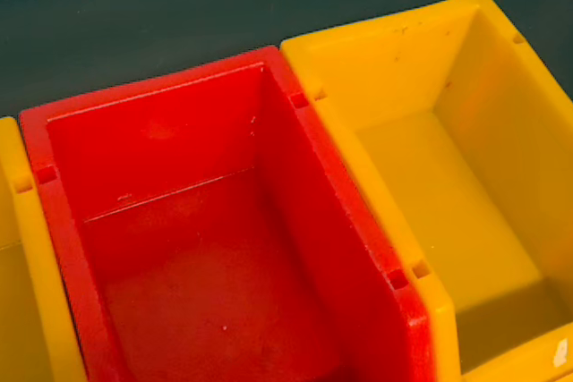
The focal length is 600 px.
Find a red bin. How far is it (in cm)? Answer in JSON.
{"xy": [249, 309], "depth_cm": 29.5}
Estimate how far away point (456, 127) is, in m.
0.344
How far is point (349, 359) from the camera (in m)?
0.282
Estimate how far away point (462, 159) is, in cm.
34.5
